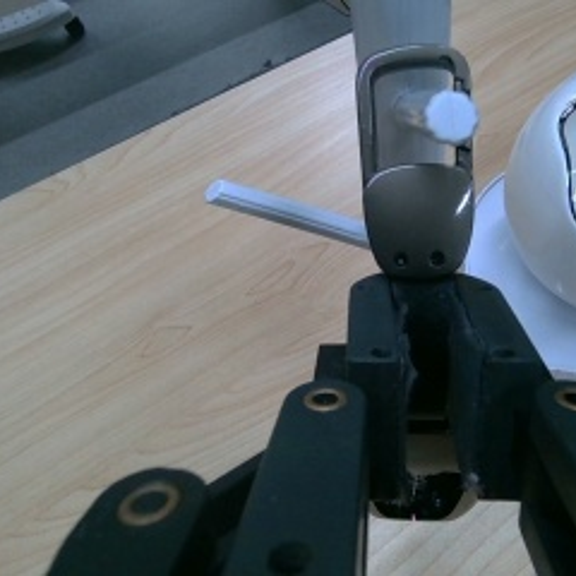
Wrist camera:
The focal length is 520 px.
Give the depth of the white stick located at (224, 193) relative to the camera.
Maybe 135mm.
